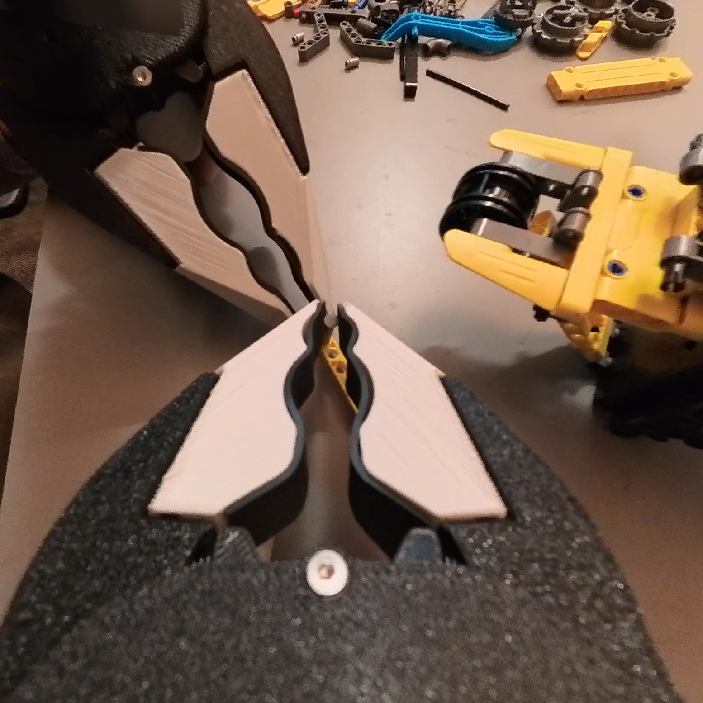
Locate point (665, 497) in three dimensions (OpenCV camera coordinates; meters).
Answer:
(0.128, 0.059, 0.158)

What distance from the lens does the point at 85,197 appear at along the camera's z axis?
0.396ft

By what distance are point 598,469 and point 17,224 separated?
1.572m

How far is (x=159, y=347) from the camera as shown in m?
0.178

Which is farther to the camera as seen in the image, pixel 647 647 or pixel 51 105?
pixel 51 105

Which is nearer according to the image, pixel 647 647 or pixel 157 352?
pixel 647 647

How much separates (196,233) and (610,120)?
27.3cm

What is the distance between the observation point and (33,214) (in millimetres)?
1125

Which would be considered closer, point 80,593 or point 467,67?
point 80,593

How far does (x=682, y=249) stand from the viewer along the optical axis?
0.321 ft

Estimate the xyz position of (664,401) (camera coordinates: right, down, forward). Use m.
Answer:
(0.112, 0.017, 0.138)

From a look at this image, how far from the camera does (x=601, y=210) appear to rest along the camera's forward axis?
121 millimetres

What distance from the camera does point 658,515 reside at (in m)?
0.155

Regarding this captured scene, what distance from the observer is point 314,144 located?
9.16 inches

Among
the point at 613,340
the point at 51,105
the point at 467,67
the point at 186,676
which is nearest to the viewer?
the point at 186,676

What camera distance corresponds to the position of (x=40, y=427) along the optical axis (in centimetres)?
16.2

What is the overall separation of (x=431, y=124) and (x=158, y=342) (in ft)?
0.718

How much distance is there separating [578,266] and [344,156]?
16.8 centimetres

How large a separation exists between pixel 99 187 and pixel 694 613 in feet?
0.864

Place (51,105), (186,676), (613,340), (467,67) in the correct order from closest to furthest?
(186,676)
(51,105)
(613,340)
(467,67)

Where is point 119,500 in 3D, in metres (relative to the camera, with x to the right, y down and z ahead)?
(-0.042, 0.026, 0.064)

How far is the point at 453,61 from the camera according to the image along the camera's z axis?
0.868 ft
